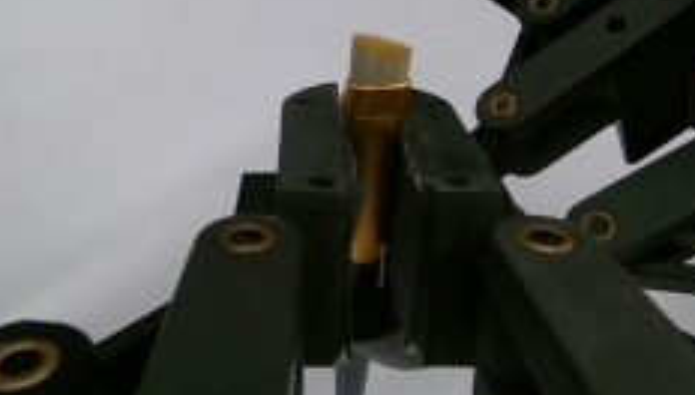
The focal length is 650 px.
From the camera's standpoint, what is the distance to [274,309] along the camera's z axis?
64 mm

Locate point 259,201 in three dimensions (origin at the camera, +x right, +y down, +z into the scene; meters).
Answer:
(-0.013, 0.001, 0.096)

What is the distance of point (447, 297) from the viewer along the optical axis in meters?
0.088

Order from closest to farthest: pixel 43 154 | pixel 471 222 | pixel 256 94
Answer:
pixel 471 222, pixel 43 154, pixel 256 94

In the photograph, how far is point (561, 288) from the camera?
68 mm

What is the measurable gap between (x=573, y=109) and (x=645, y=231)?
3.4cm

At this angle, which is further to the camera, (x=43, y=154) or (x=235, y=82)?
(x=235, y=82)

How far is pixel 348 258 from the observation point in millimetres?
87

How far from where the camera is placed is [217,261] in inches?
2.81

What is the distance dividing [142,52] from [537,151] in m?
0.244

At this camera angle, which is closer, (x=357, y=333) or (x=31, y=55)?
(x=357, y=333)

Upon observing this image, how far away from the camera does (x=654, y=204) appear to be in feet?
0.324

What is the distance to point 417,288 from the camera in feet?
0.290

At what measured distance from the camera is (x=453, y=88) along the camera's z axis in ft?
1.281

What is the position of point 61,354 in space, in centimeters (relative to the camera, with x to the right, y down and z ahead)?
(-2.7, 1.5, 6.1)
